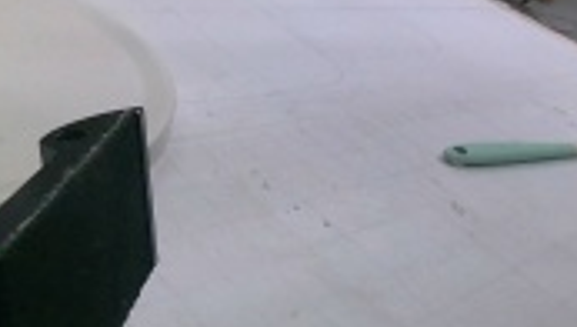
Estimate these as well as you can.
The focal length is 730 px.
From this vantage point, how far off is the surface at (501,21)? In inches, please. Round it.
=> 26 in.
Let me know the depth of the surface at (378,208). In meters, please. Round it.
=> 0.31 m.
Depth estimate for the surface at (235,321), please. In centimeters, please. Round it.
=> 23 cm.
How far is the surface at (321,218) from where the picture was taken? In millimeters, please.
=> 292 mm.
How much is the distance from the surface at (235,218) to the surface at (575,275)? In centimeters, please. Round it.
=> 15 cm.
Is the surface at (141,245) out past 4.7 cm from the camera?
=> Yes.
